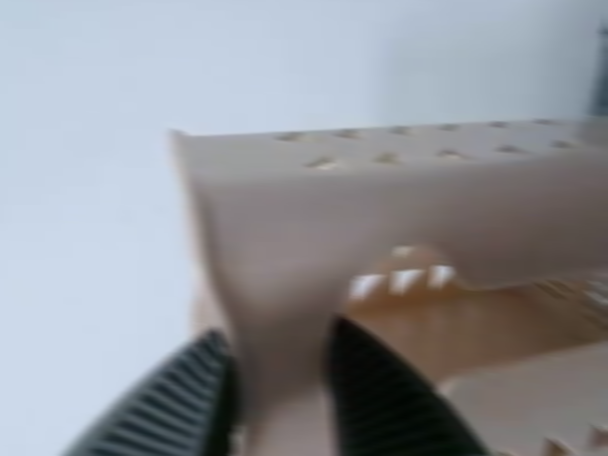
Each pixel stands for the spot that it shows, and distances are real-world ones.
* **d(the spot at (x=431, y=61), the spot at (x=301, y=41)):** 78 millimetres
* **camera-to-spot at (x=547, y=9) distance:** 306 millimetres
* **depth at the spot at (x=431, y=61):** 312 millimetres
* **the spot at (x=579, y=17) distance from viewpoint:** 307 millimetres
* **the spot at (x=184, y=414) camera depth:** 92 millimetres
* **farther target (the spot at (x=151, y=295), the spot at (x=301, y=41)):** the spot at (x=151, y=295)
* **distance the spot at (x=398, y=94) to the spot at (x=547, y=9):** 95 millimetres
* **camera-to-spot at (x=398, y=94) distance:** 316 millimetres
